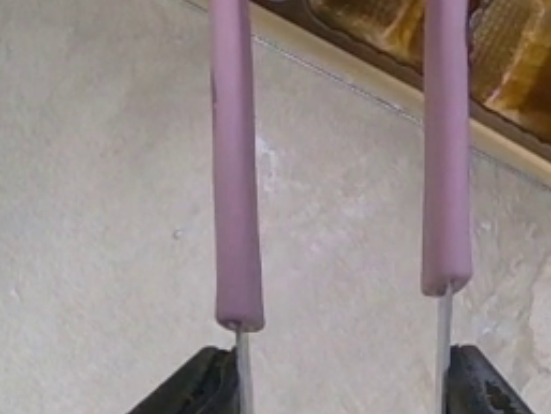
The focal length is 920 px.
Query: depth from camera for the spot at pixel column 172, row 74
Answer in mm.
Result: 248
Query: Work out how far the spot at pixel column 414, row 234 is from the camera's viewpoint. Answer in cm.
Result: 27.9
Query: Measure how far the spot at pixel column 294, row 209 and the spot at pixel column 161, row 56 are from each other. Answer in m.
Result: 0.057
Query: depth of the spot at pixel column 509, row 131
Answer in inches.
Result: 8.6
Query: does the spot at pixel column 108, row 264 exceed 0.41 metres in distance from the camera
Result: No
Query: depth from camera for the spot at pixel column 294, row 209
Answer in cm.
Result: 26.7
